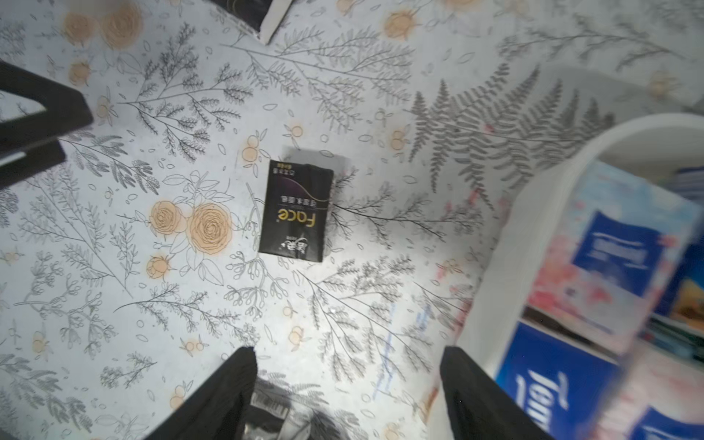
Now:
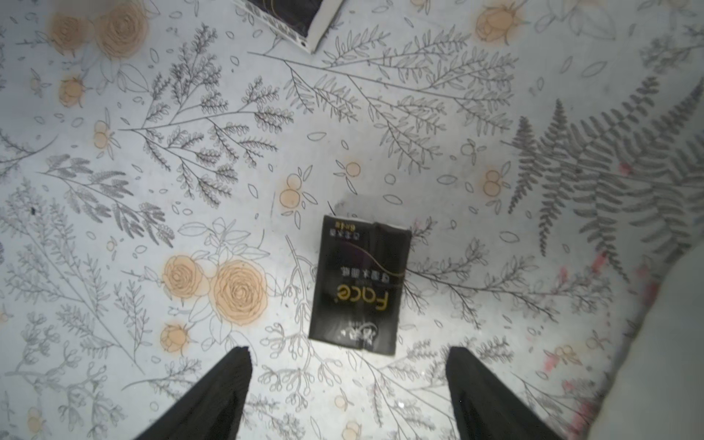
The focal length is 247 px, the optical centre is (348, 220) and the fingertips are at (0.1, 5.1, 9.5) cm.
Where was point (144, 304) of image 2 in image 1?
[134, 240]
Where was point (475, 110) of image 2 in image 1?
[385, 87]
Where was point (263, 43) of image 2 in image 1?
[230, 37]
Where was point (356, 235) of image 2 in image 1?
[292, 172]
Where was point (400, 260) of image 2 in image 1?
[324, 191]
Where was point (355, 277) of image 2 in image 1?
[291, 203]
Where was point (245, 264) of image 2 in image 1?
[215, 206]
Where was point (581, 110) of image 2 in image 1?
[458, 86]
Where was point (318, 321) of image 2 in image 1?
[264, 237]
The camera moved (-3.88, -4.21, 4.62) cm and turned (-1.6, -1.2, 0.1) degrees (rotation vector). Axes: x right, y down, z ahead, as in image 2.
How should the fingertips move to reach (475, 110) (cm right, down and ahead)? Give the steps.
Match in image 1: (385, 87)
Lens distortion: small
With the camera's turn undone = (385, 87) rotated by (1.6, 1.2, -0.1) degrees = (391, 77)
Disparity in x = 391 - 475 = -84 px
Pixels from centre = 391 - 348 = 43 px
Depth = (focal length * move right - pixels from centre * move ahead) / disparity = (247 * (-3.88) - 43 * 4.62) / (-84) = (-958.36 - 198.66) / (-84) = -1157.02 / (-84) = 13.8 cm
Right of the camera: about 7.1 cm
Down from the camera: about -5.7 cm
From the fingertips = (right, down, depth) - fingertips = (7.1, -5.7, 13.8) - (0.1, 5.1, 9.5) = (7.0, -10.8, 4.3) cm
Would closing now pinch that exact spot? no
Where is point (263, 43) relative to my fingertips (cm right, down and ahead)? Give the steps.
Match in image 1: (230, 37)
Lens distortion: small
With the camera's turn undone = (230, 37) rotated by (1.6, 1.2, -0.1) degrees = (234, 28)
Disparity in x = 234 - 263 = -29 px
Pixels from centre = 234 - 348 = -114 px
Depth = (focal length * move right - pixels from centre * move ahead) / disparity = (247 * (-3.88) - (-114) * 4.62) / (-29) = (-958.36 - (-526.68)) / (-29) = -431.68 / (-29) = 14.9 cm
Right of the camera: about -5.2 cm
Down from the camera: about -10.0 cm
From the fingertips = (right, down, depth) - fingertips = (-5.2, -10.0, 14.9) - (0.1, 5.1, 9.5) = (-5.3, -15.1, 5.4) cm
Would closing now pinch that exact spot? no
